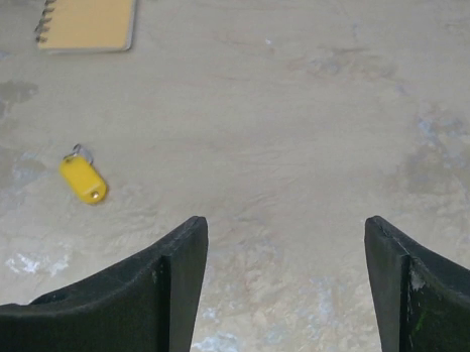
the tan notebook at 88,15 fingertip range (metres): 0.35
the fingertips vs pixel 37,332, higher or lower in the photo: higher
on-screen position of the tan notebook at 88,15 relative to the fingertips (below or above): above
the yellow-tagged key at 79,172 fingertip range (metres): 0.24
